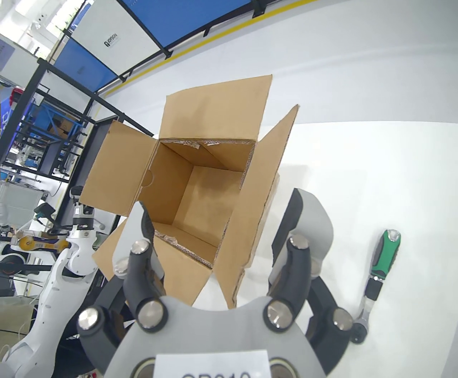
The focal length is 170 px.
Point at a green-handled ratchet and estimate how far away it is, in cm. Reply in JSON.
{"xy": [387, 248], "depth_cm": 26.9}
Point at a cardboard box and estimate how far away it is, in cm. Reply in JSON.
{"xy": [202, 181], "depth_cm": 56.7}
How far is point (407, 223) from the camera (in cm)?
27.7
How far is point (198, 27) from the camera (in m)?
2.011
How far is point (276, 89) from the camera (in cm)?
129.8
